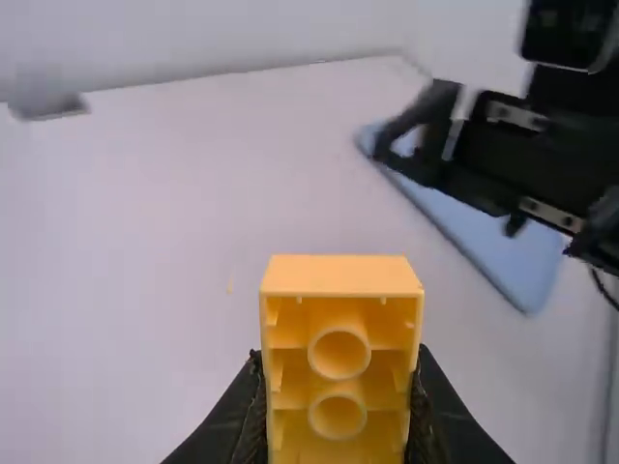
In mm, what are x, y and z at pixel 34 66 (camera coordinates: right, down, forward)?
(-286, -171, 378)

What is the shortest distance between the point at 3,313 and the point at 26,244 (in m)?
0.058

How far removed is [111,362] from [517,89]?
964 millimetres

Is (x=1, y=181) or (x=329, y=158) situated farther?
(x=329, y=158)

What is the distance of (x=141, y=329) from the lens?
0.292 metres

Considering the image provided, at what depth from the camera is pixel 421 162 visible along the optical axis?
0.217 metres

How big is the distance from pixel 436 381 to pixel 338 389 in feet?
0.065

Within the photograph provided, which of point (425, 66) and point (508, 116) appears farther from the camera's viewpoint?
point (425, 66)

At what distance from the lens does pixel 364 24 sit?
0.740m

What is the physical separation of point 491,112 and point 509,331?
14.40 inches

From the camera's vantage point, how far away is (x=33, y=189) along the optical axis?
0.318 metres

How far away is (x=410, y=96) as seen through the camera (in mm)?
802

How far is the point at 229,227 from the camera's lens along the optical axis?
1.273 ft

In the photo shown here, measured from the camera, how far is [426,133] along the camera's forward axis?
8.68 inches

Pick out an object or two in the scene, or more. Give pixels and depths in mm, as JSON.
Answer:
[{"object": "block", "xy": [338, 358], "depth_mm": 82}]

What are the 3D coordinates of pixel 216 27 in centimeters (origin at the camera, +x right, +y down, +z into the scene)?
(-13.6, -27.8, 49.9)

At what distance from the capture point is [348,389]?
0.235 ft

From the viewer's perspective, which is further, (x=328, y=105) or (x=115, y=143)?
(x=328, y=105)
